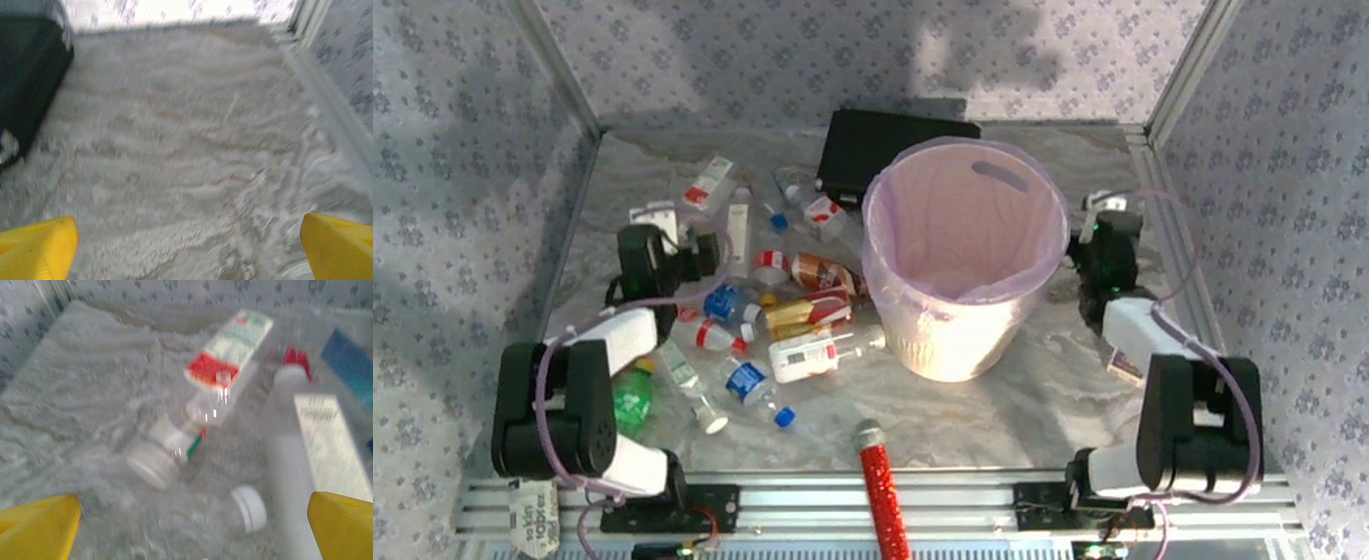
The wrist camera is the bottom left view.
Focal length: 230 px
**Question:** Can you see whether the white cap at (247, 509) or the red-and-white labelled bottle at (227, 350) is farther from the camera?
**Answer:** red-and-white labelled bottle

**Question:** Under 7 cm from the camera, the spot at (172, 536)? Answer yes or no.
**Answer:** No.

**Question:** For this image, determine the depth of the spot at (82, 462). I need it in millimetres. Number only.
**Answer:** 215

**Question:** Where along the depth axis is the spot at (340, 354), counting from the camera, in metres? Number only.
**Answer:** 0.244

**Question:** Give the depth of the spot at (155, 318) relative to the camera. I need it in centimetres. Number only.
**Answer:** 34.8

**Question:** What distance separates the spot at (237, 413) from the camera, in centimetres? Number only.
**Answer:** 24.3

